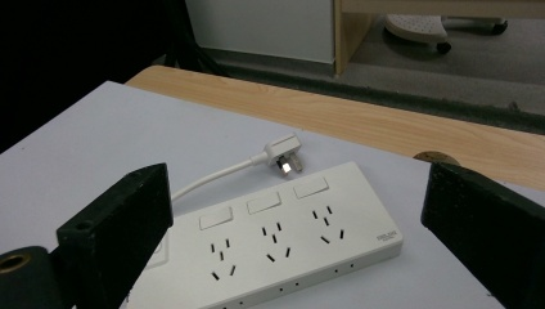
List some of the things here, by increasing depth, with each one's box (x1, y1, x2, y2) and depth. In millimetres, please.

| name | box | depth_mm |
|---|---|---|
| white power strip | [129, 162, 402, 309] | 219 |
| white power plug | [171, 133, 303, 201] | 276 |
| white office chair | [386, 14, 508, 54] | 1466 |

